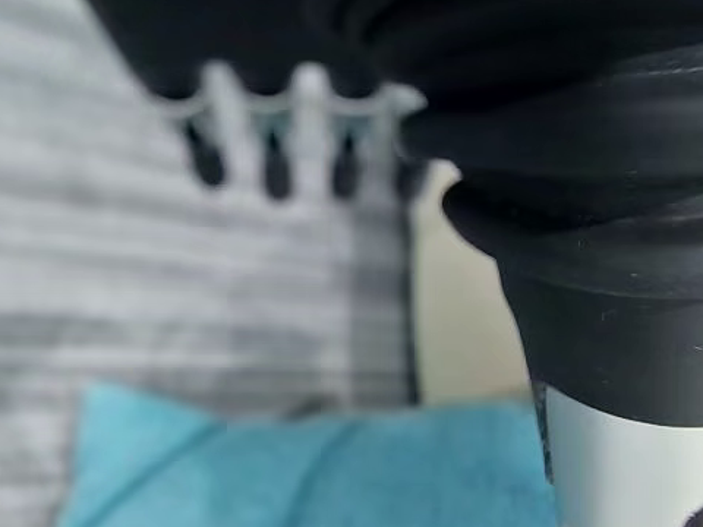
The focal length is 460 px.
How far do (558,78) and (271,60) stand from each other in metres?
0.059

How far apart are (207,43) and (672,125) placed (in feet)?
0.257

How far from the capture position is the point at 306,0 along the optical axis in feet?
0.253

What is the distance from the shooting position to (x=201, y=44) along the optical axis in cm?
9.0

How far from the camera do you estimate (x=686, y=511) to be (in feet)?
0.316

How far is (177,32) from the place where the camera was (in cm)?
8.6

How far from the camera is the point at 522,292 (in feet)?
0.293

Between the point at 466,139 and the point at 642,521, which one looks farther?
the point at 642,521

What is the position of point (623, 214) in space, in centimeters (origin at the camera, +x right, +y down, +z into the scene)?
(3.8, -0.7, 6.6)

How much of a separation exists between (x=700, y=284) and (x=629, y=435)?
0.038 m

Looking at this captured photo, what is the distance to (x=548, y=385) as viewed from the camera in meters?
0.097

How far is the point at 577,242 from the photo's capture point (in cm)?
6.9

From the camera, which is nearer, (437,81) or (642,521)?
(437,81)

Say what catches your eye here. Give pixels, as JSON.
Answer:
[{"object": "cushion", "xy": [321, 507]}]

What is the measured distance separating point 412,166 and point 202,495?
212 millimetres

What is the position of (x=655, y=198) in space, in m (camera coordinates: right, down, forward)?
(0.040, -0.009, 0.063)

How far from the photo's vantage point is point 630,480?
0.091 metres
